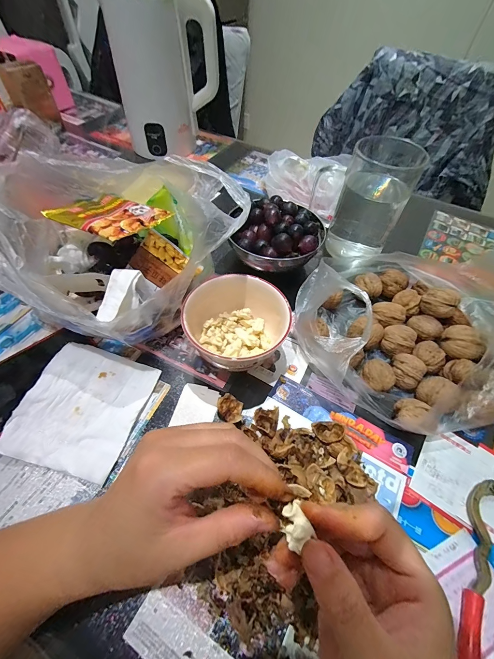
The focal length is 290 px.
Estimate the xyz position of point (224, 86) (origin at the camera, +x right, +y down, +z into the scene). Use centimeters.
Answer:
(-7.3, -77.0, 91.0)

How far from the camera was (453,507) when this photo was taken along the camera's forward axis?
26.6 centimetres

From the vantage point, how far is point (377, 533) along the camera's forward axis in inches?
5.31

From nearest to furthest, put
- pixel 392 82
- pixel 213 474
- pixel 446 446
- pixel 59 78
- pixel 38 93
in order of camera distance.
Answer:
pixel 213 474
pixel 446 446
pixel 38 93
pixel 59 78
pixel 392 82

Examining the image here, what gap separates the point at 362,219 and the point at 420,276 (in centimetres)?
11.1

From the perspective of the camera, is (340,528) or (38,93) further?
(38,93)

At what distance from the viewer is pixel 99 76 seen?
83.4cm

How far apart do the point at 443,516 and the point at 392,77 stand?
3.595 feet

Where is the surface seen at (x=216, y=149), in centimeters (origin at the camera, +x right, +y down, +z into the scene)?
(-6.9, -41.1, 65.5)

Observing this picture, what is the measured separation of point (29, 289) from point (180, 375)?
0.542 ft

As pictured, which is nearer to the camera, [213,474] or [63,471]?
[213,474]

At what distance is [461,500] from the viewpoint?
10.60 inches

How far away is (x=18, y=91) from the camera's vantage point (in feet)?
1.855

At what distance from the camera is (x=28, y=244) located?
283mm

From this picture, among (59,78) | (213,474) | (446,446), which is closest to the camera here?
(213,474)

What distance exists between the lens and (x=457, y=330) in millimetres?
325

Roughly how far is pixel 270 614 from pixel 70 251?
0.397 m

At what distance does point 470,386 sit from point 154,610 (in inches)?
13.52

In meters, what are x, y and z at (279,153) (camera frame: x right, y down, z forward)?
(0.061, -0.328, 0.534)

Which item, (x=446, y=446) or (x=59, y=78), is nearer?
(x=446, y=446)

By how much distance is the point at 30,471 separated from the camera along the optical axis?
0.867 feet

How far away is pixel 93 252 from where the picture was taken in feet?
1.083

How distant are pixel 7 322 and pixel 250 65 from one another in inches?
75.37
